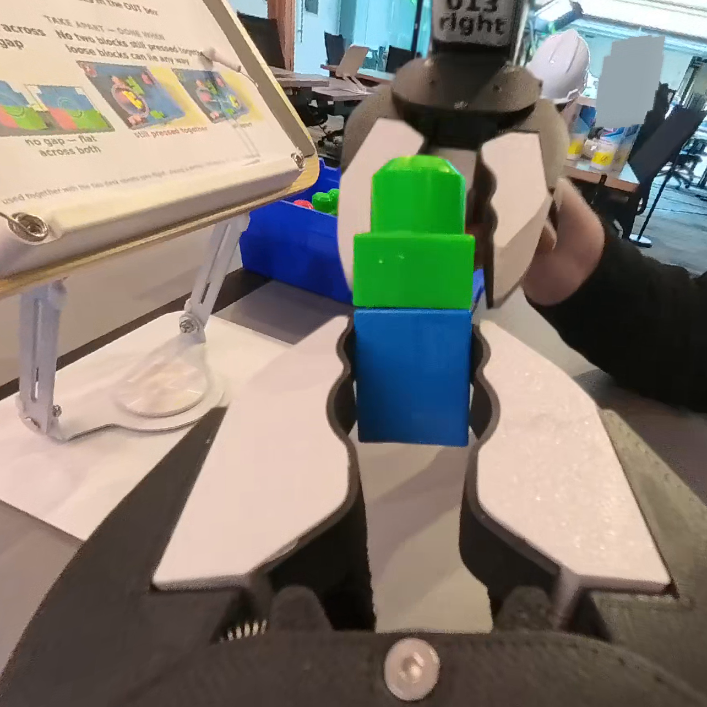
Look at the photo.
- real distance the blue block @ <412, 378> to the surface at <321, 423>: 1.5 in
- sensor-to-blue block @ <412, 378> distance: 4.7 in
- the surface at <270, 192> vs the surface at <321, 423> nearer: the surface at <321, 423>
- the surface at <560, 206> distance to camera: 10.6 in
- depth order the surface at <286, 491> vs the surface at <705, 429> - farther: the surface at <705, 429>
